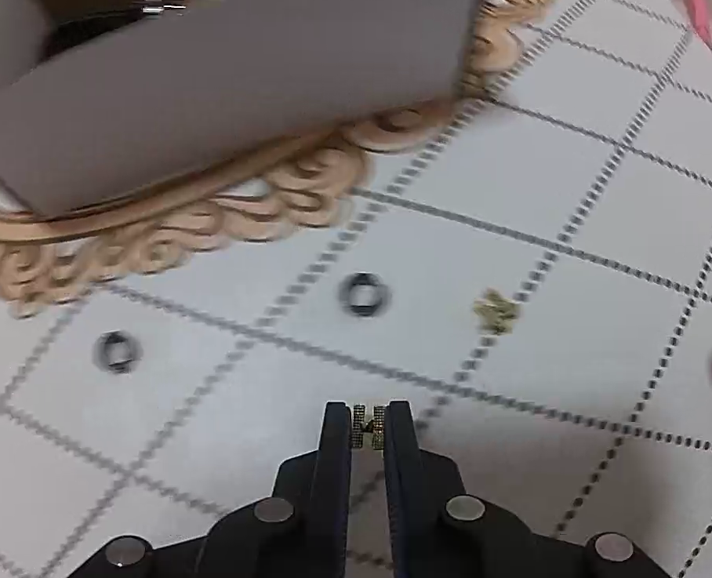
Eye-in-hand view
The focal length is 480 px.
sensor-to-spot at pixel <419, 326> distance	0.149 metres.
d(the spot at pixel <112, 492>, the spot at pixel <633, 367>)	0.178 metres.
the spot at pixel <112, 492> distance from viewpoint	0.131 metres.
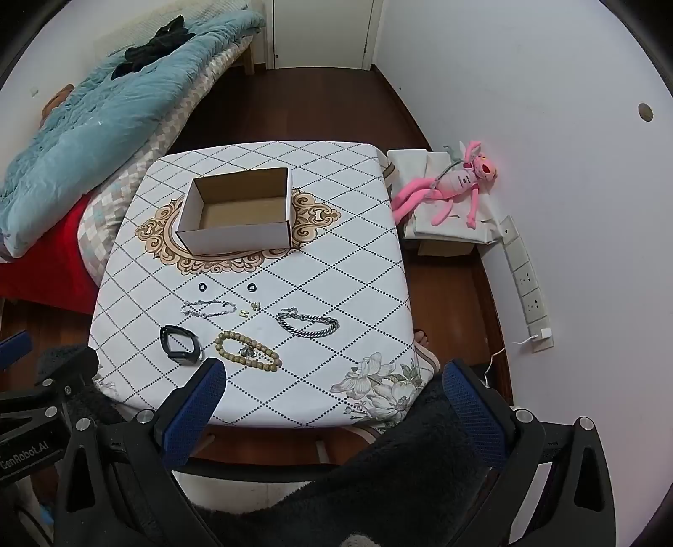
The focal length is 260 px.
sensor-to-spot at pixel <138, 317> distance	0.340 metres.
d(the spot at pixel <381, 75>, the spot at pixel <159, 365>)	2.307 metres.
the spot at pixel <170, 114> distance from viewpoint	0.577 metres.
